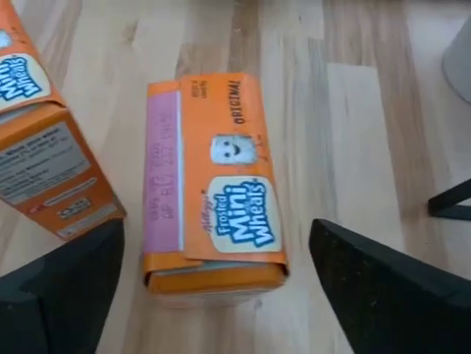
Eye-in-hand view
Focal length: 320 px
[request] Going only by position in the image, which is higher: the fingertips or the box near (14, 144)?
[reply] the box near (14, 144)
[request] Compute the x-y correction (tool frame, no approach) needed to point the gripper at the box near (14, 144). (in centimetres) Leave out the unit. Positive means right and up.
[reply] -7.0, 2.9
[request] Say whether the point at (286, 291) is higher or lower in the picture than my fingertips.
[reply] lower
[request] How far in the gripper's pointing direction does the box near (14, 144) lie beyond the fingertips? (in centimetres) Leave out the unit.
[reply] 0.9
